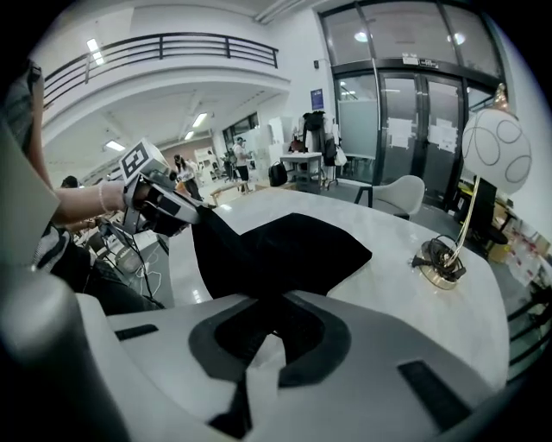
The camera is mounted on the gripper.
(1) Compute the depth of the point at <260, 140> in camera coordinates.
Solution: 3.27 meters
(2) Compute the depth of the point at <192, 148> in camera coordinates.
Solution: 4.51 meters
(3) Compute the depth of the point at <378, 268> in camera coordinates.
Solution: 0.25 meters
(4) Compute the depth of the point at <387, 296> in camera coordinates.
Solution: 0.19 meters
(5) Compute the depth of the point at <385, 146> in camera coordinates.
Solution: 1.85 meters
(6) Compute the depth of the point at <206, 294> in camera coordinates.
Solution: 0.26 meters
(7) How distant is the point at <385, 146> from the point at <387, 296>?
Solution: 3.02 meters
(8) I'd like the distance from the camera to the point at <267, 123>.
Solution: 3.21 meters
